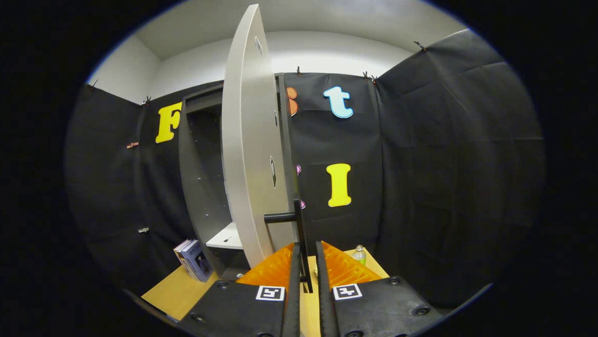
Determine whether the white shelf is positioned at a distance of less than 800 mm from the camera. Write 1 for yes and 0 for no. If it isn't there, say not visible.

1

